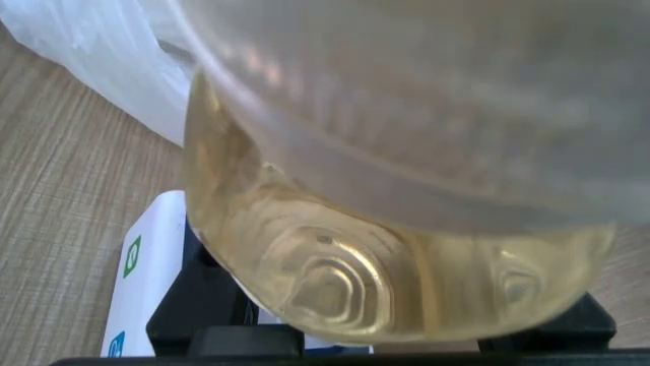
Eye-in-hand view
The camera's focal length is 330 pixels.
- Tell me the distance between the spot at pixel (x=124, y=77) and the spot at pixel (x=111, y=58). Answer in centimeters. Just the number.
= 1.3
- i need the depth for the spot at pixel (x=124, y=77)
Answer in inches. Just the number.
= 8.6
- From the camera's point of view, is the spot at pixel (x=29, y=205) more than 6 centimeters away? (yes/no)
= Yes
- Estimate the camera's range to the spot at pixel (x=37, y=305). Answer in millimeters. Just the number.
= 128
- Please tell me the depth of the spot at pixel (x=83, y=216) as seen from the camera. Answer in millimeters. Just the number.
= 158
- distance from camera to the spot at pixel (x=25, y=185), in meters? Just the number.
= 0.149
